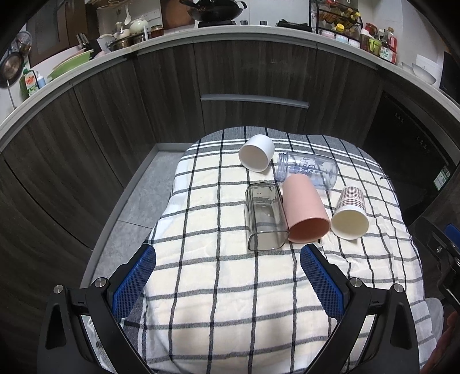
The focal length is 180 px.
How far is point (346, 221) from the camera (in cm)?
25.3
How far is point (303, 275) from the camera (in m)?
0.241
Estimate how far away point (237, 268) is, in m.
0.257
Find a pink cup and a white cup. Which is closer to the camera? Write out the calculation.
Pink cup: pixel (307, 218), depth ≈ 22.8 cm
White cup: pixel (256, 153), depth ≈ 35.4 cm
Compare the depths: 22.8 < 35.4
Answer: pink cup
